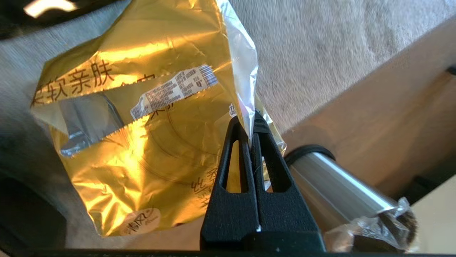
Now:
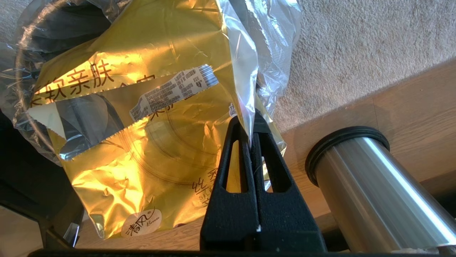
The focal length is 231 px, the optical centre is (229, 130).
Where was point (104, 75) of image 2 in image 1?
moved
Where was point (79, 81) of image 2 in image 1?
moved
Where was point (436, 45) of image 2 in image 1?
[340, 77]
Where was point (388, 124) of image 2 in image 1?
[328, 140]
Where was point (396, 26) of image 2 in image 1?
[310, 66]
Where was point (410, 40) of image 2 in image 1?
[322, 75]
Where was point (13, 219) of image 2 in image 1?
out of view
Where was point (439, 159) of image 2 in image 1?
[376, 165]
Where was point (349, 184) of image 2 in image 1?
[309, 190]
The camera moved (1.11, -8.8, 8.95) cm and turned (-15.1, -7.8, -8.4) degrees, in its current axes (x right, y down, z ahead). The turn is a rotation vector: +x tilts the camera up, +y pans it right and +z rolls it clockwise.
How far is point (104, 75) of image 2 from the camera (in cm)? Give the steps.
In image 1: it moved, so can't triangulate
Depth by eye ≈ 10.6 cm
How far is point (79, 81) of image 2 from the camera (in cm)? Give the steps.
In image 1: it moved, so can't triangulate
Depth by eye ≈ 10.7 cm
